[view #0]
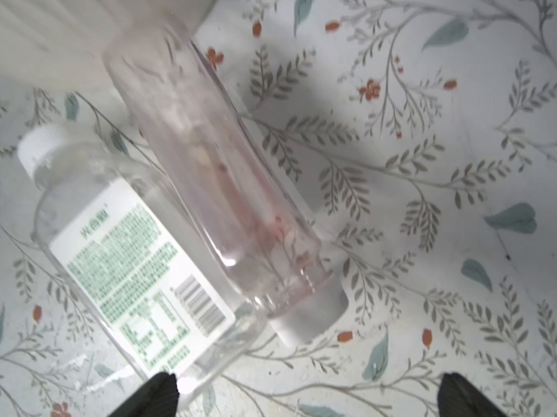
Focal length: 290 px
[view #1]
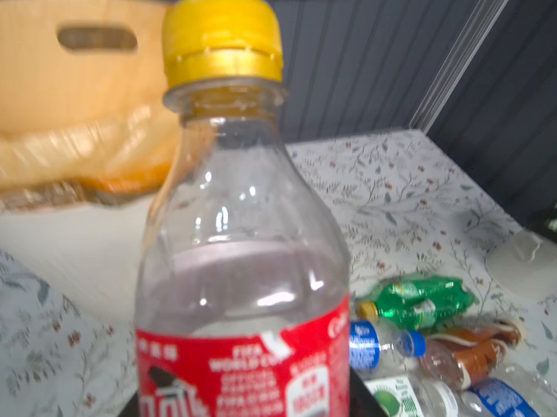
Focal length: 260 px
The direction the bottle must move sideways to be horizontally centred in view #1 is left.
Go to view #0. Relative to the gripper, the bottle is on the left.
